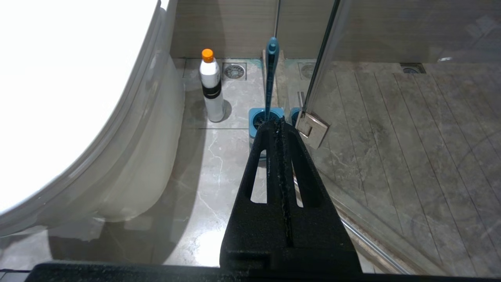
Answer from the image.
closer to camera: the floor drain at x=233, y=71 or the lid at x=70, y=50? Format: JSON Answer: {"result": "lid"}
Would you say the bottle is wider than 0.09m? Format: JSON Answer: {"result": false}
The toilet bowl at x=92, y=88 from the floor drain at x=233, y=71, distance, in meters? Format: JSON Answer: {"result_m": 0.603}
